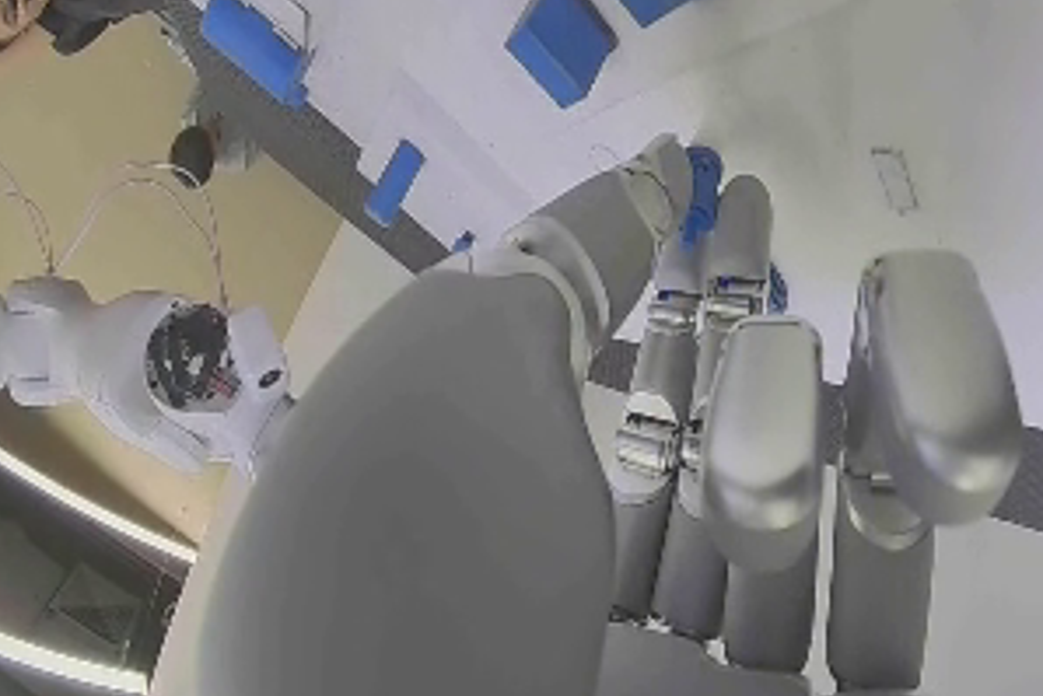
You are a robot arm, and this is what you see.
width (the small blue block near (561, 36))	2.2 cm
